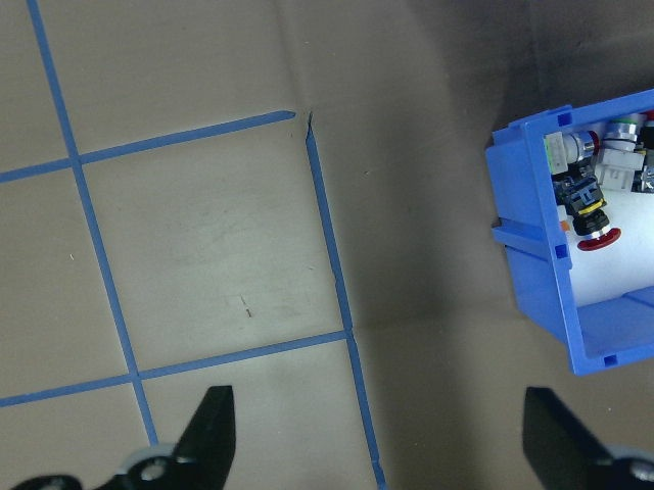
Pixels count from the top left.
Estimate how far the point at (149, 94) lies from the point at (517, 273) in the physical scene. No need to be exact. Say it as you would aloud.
forty-one centimetres
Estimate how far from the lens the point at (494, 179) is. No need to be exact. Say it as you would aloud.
forty-seven centimetres
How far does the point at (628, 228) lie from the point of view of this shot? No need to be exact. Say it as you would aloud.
forty-eight centimetres
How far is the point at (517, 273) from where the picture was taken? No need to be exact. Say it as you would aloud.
forty-eight centimetres
